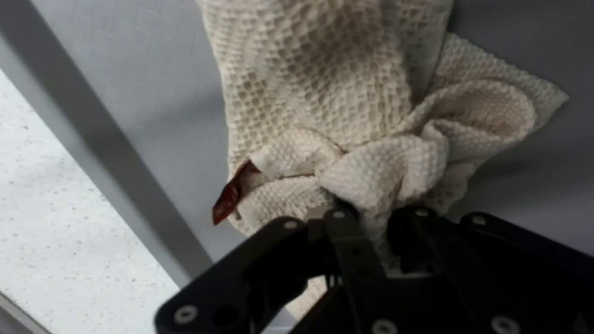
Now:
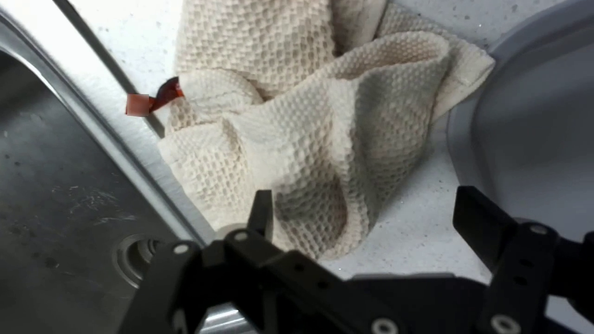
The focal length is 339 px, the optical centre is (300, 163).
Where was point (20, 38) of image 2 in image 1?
out of view
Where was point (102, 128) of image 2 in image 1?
out of view
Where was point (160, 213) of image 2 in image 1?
out of view
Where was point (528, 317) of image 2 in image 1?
on the gripper
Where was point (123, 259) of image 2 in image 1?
out of view
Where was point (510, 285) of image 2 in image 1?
on the gripper
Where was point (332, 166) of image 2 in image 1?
out of view
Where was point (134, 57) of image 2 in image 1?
out of view
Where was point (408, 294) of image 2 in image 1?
on the gripper
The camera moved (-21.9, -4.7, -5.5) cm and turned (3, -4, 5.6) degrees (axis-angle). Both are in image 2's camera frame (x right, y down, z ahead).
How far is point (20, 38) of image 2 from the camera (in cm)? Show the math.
In image 1: out of view, so can't triangulate
Depth ≈ 19.1 cm
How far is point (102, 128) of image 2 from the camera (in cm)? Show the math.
In image 1: out of view, so can't triangulate
Depth ≈ 21.7 cm
